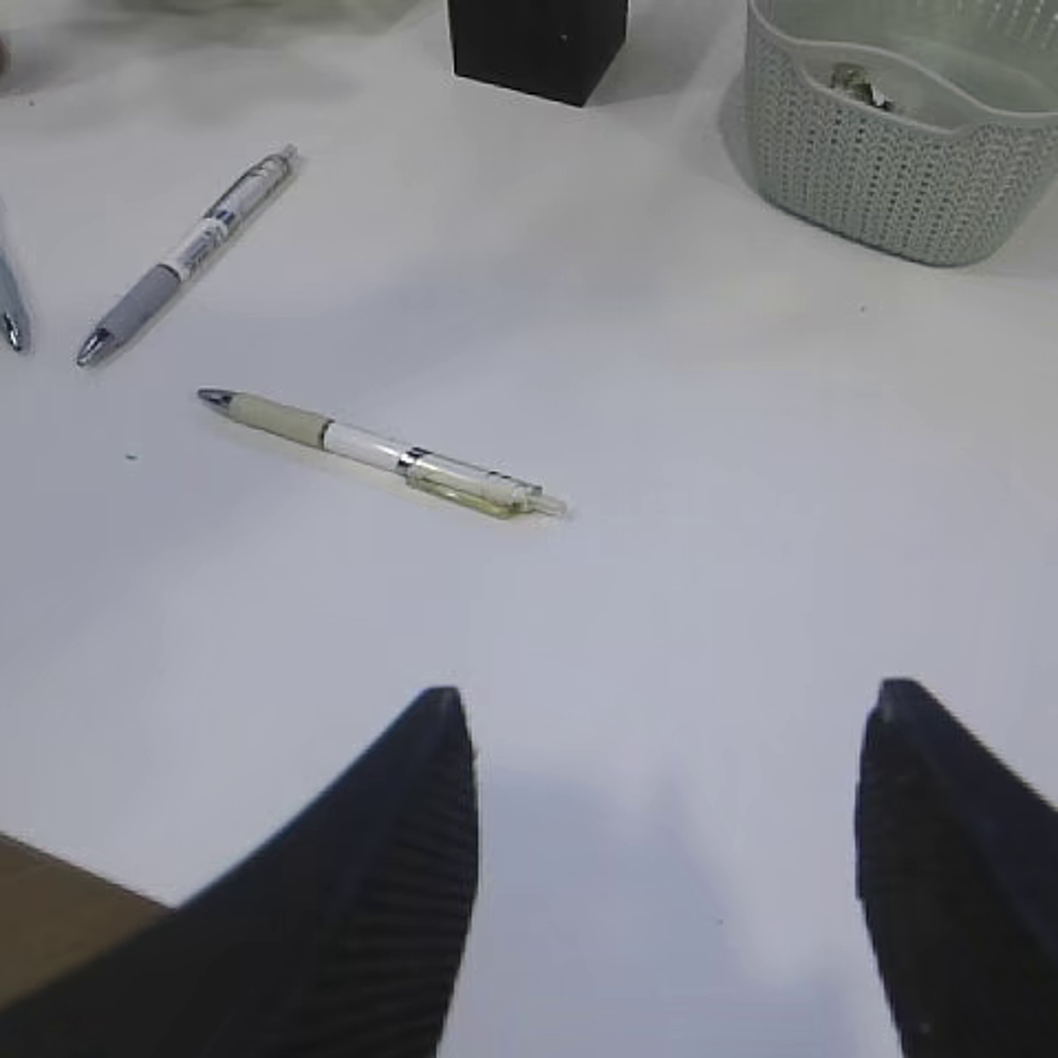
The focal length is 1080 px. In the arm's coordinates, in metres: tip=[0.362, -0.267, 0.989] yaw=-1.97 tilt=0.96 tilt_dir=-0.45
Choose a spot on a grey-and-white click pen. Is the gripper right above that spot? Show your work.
Grey-and-white click pen: pixel (497, 494)
Where the gripper would land: (598, 966)
Offset right in the image ≈ -0.039 m
Offset up in the image ≈ 0.160 m
Image right, in the arm's axes = (cos(yaw), sin(yaw)) = (cos(-1.97), sin(-1.97)) = (-0.389, -0.921)
Image up, in the arm's axes = (-sin(yaw), cos(yaw)) = (0.921, -0.389)
Move = offset right × image right + offset up × image up = -0.039 × (-0.389, -0.921) + 0.160 × (0.921, -0.389) = (0.163, -0.026) m
New position = tip + move = (0.362, -0.267) + (0.163, -0.026) = (0.525, -0.293) m
Distance to move = √(0.163² + (-0.026)²) = 0.165 m
Lined up (within 0.02 m)? 0.165 ≥ 0.02, so no
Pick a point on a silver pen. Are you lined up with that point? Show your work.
Silver pen: pixel (157, 287)
Where the gripper would land: (598, 966)
Offset right in the image ≈ -0.184 m
Offset up in the image ≈ 0.261 m
Image right, in the arm's axes = (cos(yaw), sin(yaw)) = (cos(-1.97), sin(-1.97)) = (-0.389, -0.921)
Image up, in the arm's axes = (-sin(yaw), cos(yaw)) = (0.921, -0.389)
Move = offset right × image right + offset up × image up = -0.184 × (-0.389, -0.921) + 0.261 × (0.921, -0.389) = (0.312, 0.068) m
New position = tip + move = (0.362, -0.267) + (0.312, 0.068) = (0.674, -0.199) m
Distance to move = √(0.312² + 0.068²) = 0.319 m
Lined up (within 0.02 m)? 0.319 ≥ 0.02, so no
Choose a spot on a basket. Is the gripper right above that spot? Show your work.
Basket: pixel (913, 122)
Where the gripper would land: (598, 966)
Offset right in the image ≈ 0.118 m
Offset up in the image ≈ 0.303 m
Image right, in the arm's axes = (cos(yaw), sin(yaw)) = (cos(-1.97), sin(-1.97)) = (-0.389, -0.921)
Image up, in the arm's axes = (-sin(yaw), cos(yaw)) = (0.921, -0.389)
Move = offset right × image right + offset up × image up = 0.118 × (-0.389, -0.921) + 0.303 × (0.921, -0.389) = (0.233, -0.227) m
New position = tip + move = (0.362, -0.267) + (0.233, -0.227) = (0.595, -0.494) m
Distance to move = √(0.233² + (-0.227)²) = 0.325 m
Lined up (within 0.02 m)? 0.325 ≥ 0.02, so no
